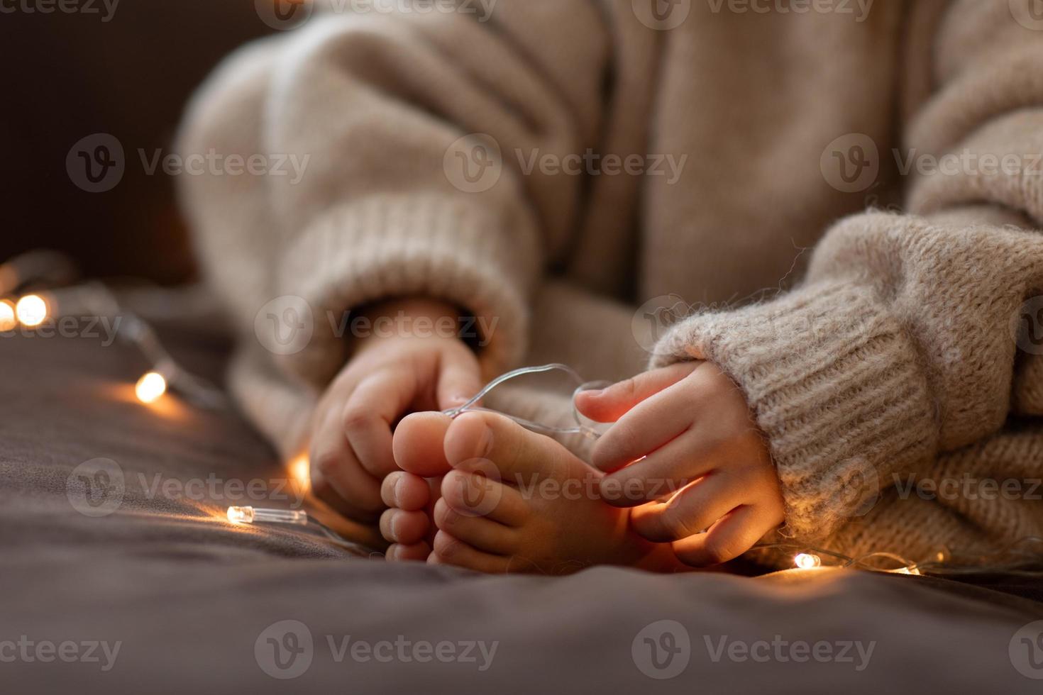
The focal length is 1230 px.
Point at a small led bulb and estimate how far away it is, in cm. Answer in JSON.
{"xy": [266, 516], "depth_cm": 45.4}
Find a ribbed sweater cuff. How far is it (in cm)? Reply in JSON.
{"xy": [821, 395], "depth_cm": 42.2}
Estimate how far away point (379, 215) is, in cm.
57.9
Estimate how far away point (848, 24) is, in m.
0.608
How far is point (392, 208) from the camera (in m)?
0.585
